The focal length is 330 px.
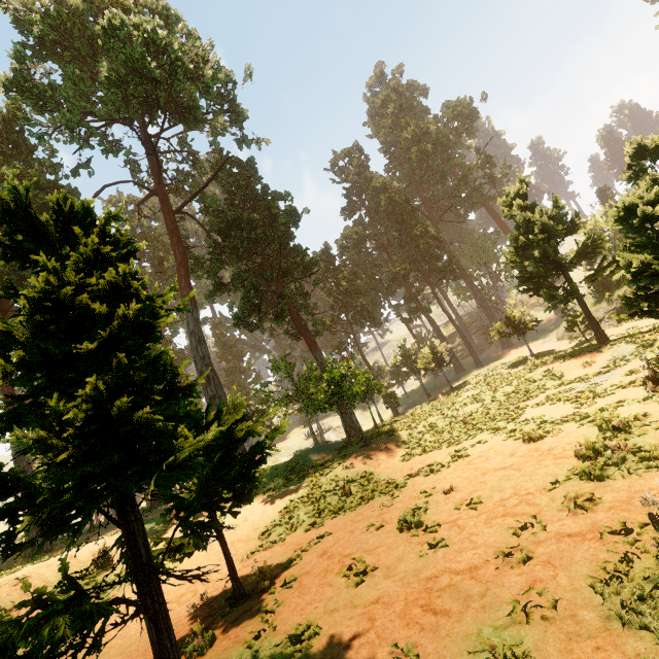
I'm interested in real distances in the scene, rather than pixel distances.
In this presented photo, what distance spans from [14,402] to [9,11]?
40.8 m

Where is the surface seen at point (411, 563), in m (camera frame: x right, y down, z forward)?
(1.78, 5.11, 7.18)

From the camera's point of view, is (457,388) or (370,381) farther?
(457,388)

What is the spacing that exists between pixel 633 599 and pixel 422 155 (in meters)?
48.6

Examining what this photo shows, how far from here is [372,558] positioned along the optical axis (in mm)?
8102

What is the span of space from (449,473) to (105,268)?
1170cm

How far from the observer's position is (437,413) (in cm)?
2016

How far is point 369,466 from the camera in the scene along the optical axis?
52.5 feet

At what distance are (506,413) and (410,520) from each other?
9.37 m

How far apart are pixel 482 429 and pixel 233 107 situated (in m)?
33.5

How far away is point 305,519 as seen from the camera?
13297mm

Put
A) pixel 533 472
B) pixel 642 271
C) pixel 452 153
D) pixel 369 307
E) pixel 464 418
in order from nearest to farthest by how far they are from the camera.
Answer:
pixel 533 472 → pixel 642 271 → pixel 464 418 → pixel 369 307 → pixel 452 153

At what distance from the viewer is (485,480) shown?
32.0 feet

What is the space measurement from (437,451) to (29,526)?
14803mm

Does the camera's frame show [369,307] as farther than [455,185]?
No

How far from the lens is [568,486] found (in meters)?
7.60

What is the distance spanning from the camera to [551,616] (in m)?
4.56

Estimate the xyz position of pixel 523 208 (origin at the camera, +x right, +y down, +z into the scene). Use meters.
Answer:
(12.12, -7.56, 20.58)

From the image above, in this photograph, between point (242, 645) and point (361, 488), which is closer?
point (242, 645)

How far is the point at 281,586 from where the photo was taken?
859 cm

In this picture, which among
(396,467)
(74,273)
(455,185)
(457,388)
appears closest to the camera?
(74,273)

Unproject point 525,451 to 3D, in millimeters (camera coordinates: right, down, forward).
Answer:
(6297, 3917, 10578)

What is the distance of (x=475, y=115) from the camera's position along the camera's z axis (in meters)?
48.9
